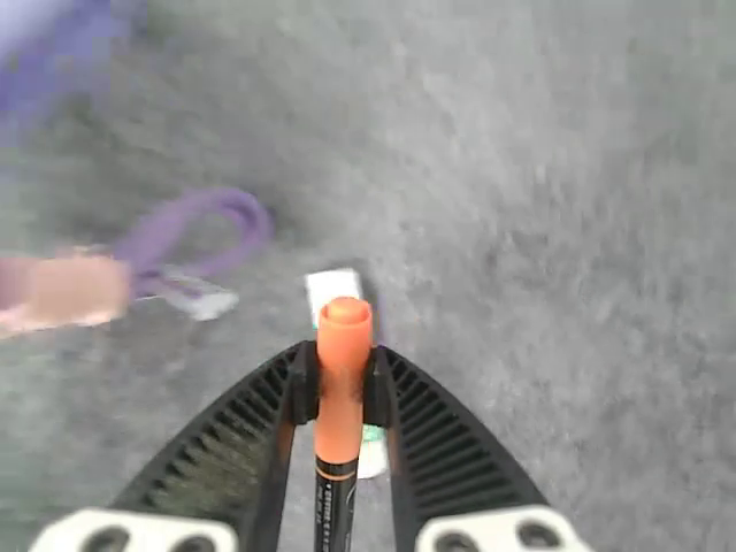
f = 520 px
estimated 3D distance, the spot at column 465, row 354 to the spot at column 480, row 455 - 125 mm
less depth (the spot at column 480, row 455 vs the spot at column 334, row 362) - The spot at column 480, row 455
the spot at column 553, row 108 depth estimate - 215 mm
depth at the spot at column 465, row 354 - 220 mm
